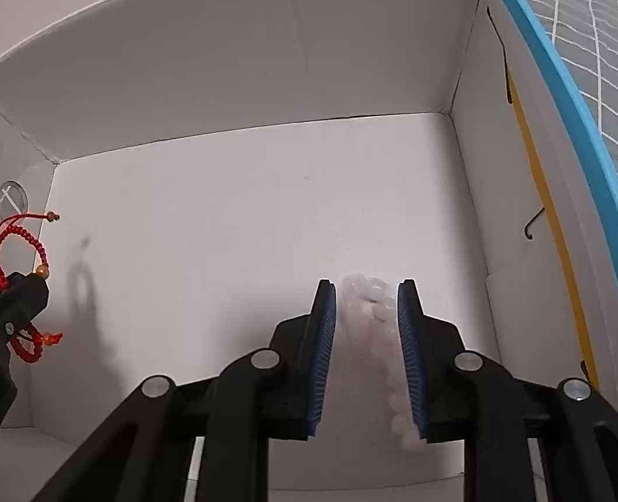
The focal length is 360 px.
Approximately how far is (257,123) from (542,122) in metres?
0.177

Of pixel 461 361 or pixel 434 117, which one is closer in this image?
pixel 461 361

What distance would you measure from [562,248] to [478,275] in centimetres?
8.4

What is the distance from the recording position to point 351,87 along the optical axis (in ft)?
0.640

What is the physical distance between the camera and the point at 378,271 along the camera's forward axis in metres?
0.189

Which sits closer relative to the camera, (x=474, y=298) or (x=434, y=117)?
(x=474, y=298)

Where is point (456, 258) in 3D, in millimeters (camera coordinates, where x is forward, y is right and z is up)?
(184, 80, -5)

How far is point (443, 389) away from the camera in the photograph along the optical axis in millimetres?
69

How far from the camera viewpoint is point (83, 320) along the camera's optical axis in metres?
0.209

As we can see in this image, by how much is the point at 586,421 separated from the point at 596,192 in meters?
0.062

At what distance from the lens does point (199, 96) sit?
200mm

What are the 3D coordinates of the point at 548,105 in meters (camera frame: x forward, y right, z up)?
(0.090, 0.076, 0.046)

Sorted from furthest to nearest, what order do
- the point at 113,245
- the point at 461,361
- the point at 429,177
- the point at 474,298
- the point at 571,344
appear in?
the point at 113,245 → the point at 429,177 → the point at 474,298 → the point at 571,344 → the point at 461,361

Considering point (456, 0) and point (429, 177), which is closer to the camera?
point (456, 0)

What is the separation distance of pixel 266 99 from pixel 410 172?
0.099m

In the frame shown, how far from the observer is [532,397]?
63mm

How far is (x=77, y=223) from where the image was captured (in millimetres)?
233

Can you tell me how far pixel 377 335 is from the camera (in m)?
0.179

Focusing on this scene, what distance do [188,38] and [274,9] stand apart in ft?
0.162

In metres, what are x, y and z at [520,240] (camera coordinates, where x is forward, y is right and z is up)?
(0.131, 0.087, 0.002)

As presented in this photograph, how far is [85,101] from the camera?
19.3cm

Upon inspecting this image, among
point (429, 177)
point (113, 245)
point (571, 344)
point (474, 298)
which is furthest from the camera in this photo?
point (113, 245)

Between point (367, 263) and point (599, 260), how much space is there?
4.95 inches
